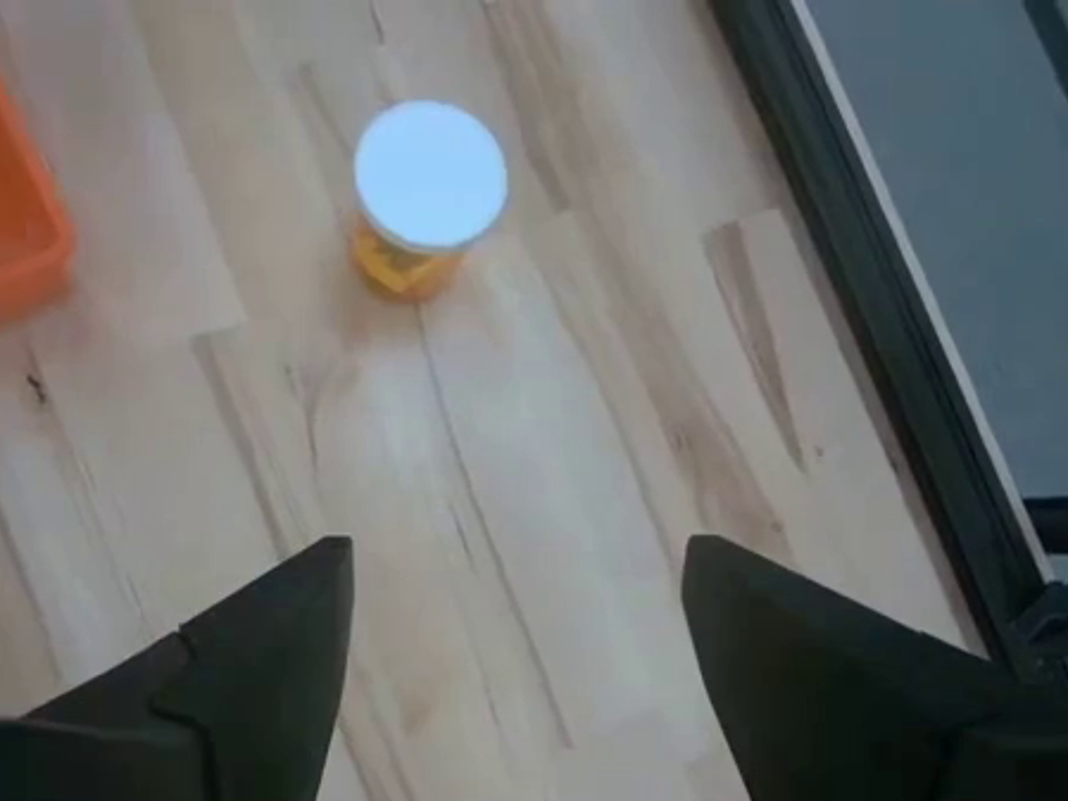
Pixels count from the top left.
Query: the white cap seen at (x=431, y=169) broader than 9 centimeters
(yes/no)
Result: no
